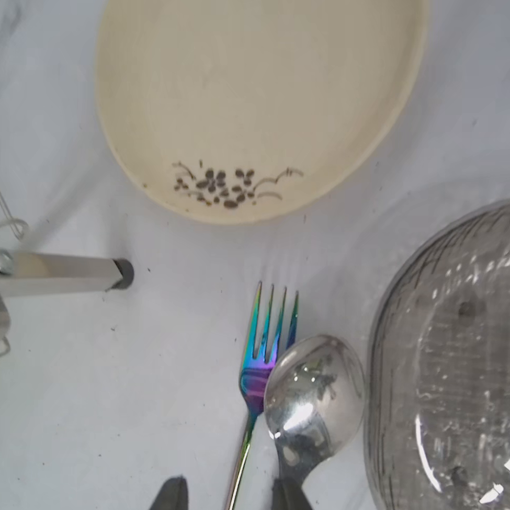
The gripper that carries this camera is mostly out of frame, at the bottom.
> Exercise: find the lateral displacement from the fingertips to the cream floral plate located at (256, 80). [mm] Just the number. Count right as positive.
9
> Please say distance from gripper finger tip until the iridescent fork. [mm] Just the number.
85
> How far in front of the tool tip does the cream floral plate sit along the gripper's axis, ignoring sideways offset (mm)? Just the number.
141
